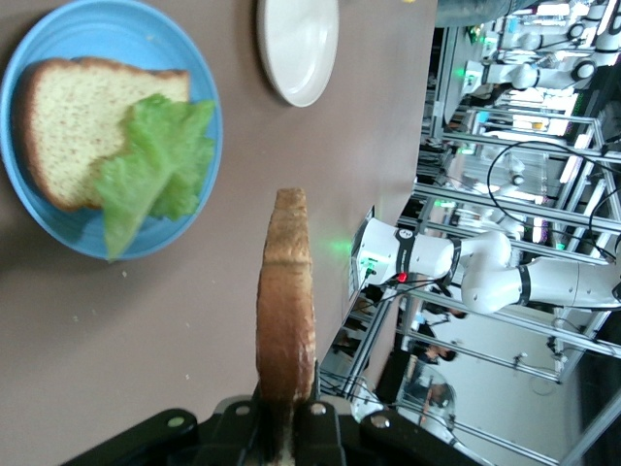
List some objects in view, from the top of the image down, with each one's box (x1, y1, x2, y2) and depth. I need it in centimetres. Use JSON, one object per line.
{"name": "blue plate", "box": [0, 0, 223, 259], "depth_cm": 29.4}
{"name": "white plate", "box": [257, 0, 339, 107], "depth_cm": 52.2}
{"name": "green lettuce leaf", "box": [95, 94, 214, 260], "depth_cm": 29.3}

